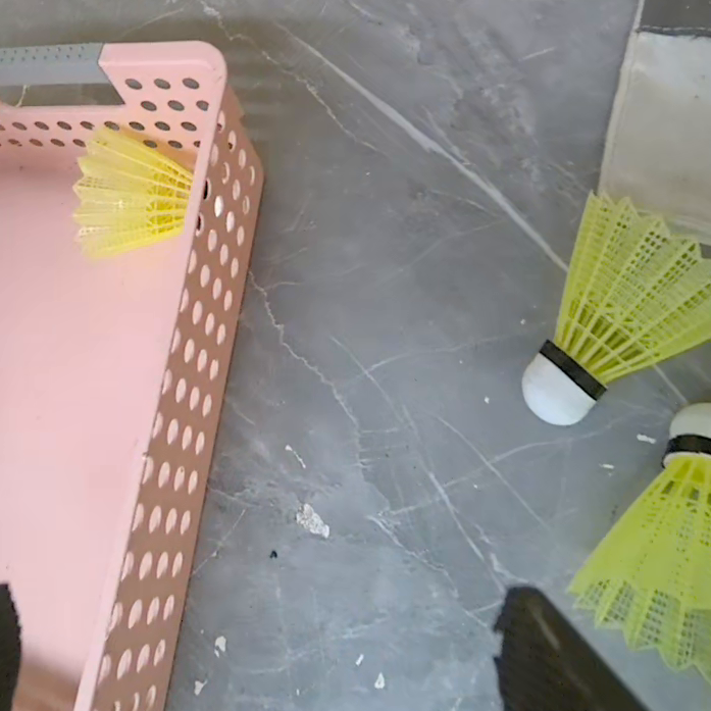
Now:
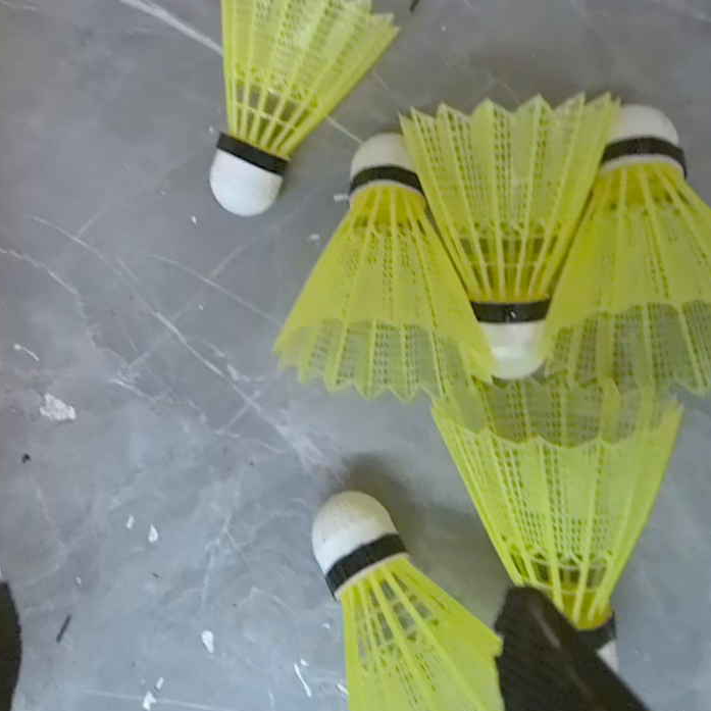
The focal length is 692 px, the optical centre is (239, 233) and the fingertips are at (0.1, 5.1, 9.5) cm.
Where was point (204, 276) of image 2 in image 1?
[485, 458]
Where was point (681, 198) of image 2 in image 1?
out of view
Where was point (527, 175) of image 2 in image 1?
out of view
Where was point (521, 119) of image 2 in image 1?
out of view
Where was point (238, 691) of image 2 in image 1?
out of view
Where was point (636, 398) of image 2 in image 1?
out of view
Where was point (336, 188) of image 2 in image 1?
[641, 428]
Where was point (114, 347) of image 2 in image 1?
[381, 487]
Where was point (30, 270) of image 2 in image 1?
[316, 383]
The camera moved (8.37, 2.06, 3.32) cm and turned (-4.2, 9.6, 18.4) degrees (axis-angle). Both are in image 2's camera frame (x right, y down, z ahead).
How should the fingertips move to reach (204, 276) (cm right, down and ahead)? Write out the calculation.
In image 1: (485, 458)
Lens distortion: small
Corrected for the turn = (485, 458) rotated by (4.2, -9.6, -18.4) degrees = (405, 329)
Disparity in x = 405 − 204 = 201 px
Pixels from centre = 405 − 239 = 166 px
Depth = (focal length × move right − pixels from centre × move ahead) / disparity = (692 × 8.37 − 166 × 3.32) / 201 = (5792.04 − 551.12) / 201 = 5240.92 / 201 = 26.1 cm
Right of the camera = (x − centre x) × depth / focal length = (204 − 239) × 26.1 / 692 = -1.3 cm
Down from the camera = (y − centre y) × depth / focal length = (276 − 233) × 26.1 / 692 = 1.6 cm
Offset = (right, down, depth) − fingertips = (-1.3, 1.6, 26.1) − (0.1, 5.1, 9.5) = (-1.4, -3.5, 16.6) cm
Between the fingers? no
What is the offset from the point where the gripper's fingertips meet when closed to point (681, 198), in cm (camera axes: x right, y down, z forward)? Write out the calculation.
In image 1: out of view, so can't triangulate
Estimated depth ≈ 19.5 cm
Right of the camera = (x − centre x) × depth / focal length = (681 − 239) × 19.5 / 692 = 12.5 cm
Down from the camera = (y − centre y) × depth / focal length = (198 − 233) × 19.5 / 692 = -1.0 cm
Offset = (right, down, depth) − fingertips = (12.5, -1.0, 19.5) − (0.1, 5.1, 9.5) = (12.4, -6.1, 10.0) cm
Between the fingers? no
